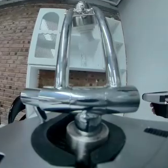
Input: How far from the camera would you say pixel (36, 19) is in cm? A rough figure will do.
Output: 75 centimeters, roughly.
Input: How much distance lies between pixel (36, 19) and pixel (90, 2), point to point in cm? A rough figure will do.
Output: The distance is about 102 centimeters.
Input: Of pixel (90, 2) and pixel (54, 25), is the latter farther from the camera? (Y/N)
Output: N
Input: Report the point-to-point distance between pixel (54, 25) and pixel (11, 29). [cm] A rough figure will do.
Output: Estimated: 84 centimeters.
Input: please estimate depth for pixel (132, 7)
[cm] A rough figure will do.
Output: Close to 78 centimeters.
Input: Answer this for the image: pixel (128, 15) closer to the camera than pixel (11, 29)? (Y/N)
Output: N
